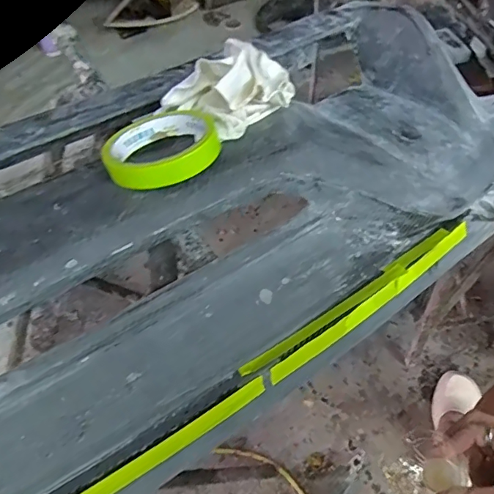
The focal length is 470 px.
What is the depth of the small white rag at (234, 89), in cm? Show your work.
Opposite edges: (156, 111), (295, 88)
True size ~ 12.0 cm
Size in pixels = sqrt((295 - 156)**2 + (111 - 88)**2) = 141 px
Depth = focal length * true size / size in pixels = 470 * 12.0 / 141 = 40.0 cm
